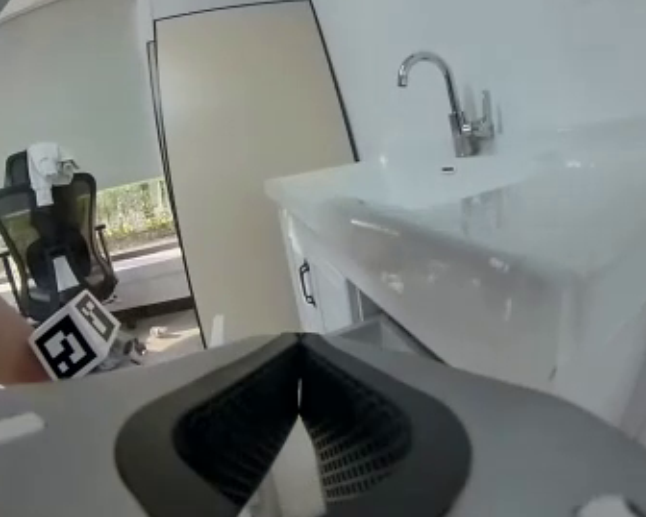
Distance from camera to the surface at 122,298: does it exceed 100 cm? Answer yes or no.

yes

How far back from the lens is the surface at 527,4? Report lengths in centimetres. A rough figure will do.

about 36 cm

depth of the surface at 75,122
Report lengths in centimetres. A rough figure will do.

about 154 cm

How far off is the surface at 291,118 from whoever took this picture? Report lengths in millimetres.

about 1294 mm

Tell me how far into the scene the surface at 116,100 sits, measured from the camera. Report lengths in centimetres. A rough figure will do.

about 158 cm

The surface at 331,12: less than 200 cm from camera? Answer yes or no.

yes

